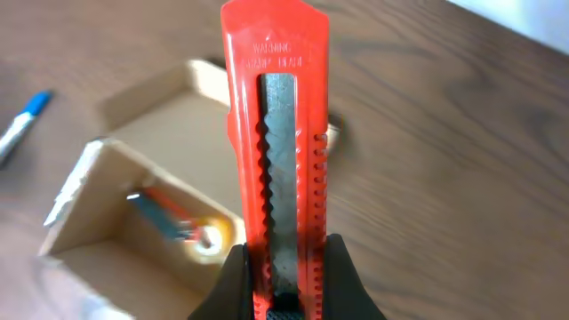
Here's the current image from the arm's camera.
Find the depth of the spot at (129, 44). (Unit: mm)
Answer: I'd say 404 millimetres.
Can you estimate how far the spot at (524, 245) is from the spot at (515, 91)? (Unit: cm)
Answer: Estimated: 17.0 centimetres.
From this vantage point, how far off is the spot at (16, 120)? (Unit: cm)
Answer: Maybe 42.6 centimetres.
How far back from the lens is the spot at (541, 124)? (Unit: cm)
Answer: Somewhere near 31.4 centimetres.
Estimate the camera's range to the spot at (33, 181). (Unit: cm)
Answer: The camera is 41.7 centimetres from the spot at (33, 181).
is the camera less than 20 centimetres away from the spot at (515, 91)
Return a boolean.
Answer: False
